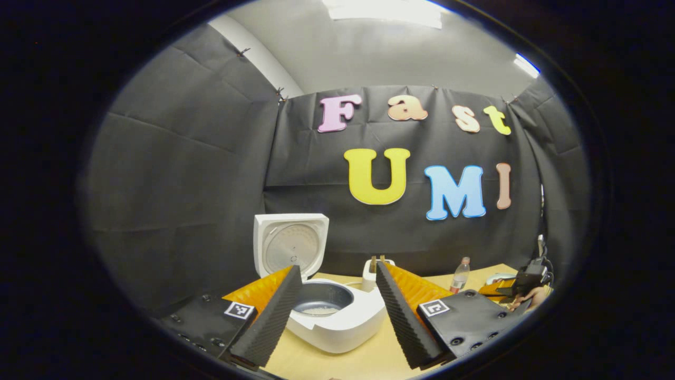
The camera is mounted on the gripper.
**What's the z-distance of the spot at 414,234 from the camera?**
31.3 inches

**What depth would a depth sensor at the camera report for the spot at 222,294?**
21.9 inches

**which is deeper the spot at 212,281 or the spot at 463,158**
the spot at 463,158

**How far off is the spot at 290,129 from whoever took this picture?**
43.5 inches

**Check whether the distance from the camera to the spot at 350,165 is below 21 inches. (Y/N)**
N

**Are the camera and the spot at 410,206 separated by more than 20 inches? (Y/N)**
Y

**Distance between the spot at 350,165 and the spot at 212,281 please**
39.9 inches

